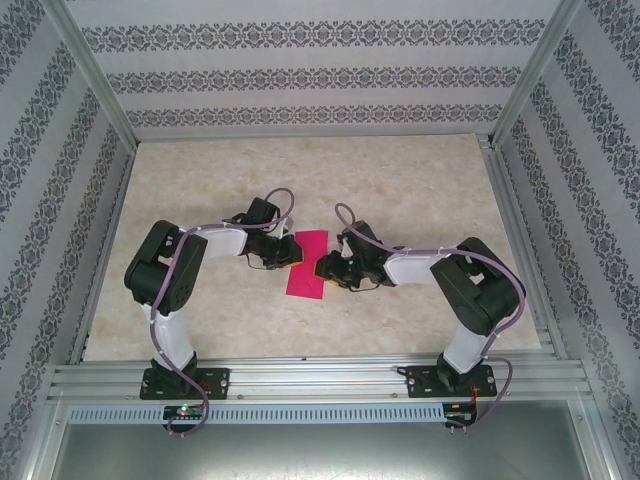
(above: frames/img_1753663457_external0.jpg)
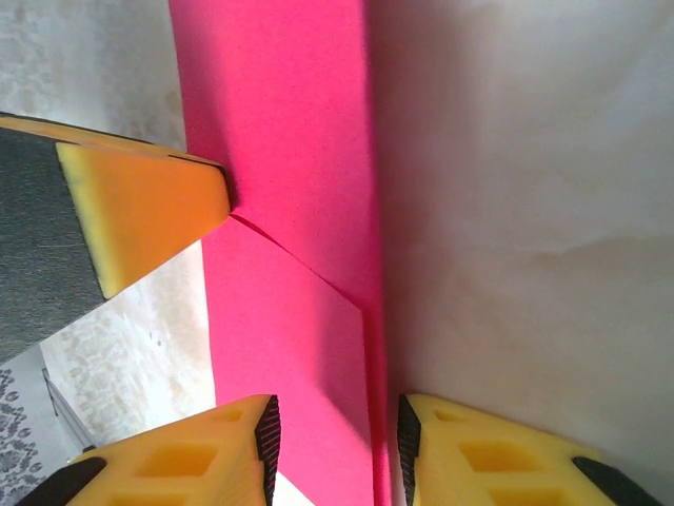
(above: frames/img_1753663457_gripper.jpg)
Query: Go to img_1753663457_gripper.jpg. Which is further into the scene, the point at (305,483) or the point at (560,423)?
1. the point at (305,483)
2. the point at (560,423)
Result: 1
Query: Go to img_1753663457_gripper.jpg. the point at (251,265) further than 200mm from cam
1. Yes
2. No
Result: 2
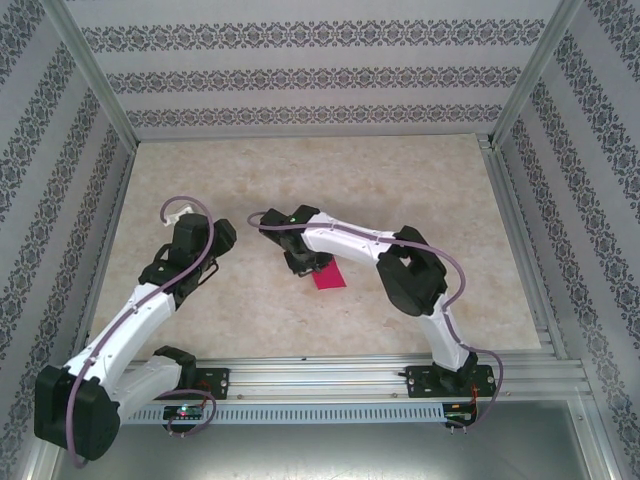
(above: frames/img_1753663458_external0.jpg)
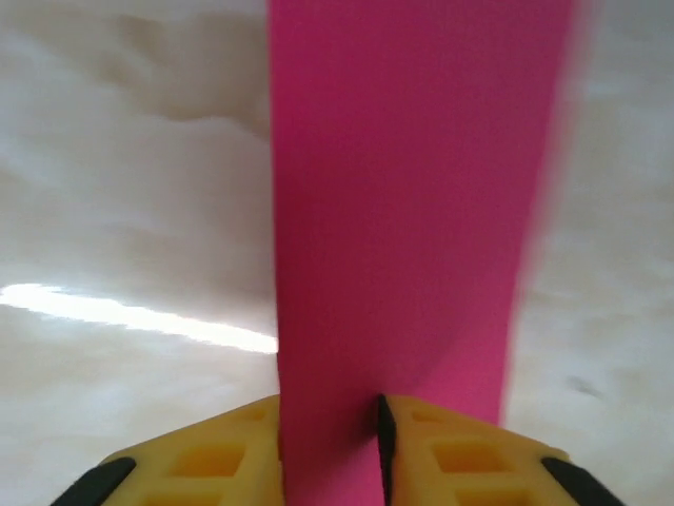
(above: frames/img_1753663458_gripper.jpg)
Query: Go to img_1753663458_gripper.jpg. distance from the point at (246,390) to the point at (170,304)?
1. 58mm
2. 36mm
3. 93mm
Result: 2
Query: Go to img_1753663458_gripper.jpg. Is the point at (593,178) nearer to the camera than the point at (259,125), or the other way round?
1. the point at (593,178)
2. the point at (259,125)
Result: 2
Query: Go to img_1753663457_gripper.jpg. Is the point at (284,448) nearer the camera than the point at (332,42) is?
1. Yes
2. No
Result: 2
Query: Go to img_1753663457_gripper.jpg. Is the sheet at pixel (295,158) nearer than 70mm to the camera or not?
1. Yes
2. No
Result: 2
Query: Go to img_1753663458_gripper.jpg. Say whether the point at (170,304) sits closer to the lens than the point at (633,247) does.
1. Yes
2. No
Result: 1
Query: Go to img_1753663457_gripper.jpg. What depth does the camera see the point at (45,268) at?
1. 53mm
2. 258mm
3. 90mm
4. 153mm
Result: 3
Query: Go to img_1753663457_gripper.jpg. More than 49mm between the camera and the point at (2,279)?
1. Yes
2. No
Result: 1
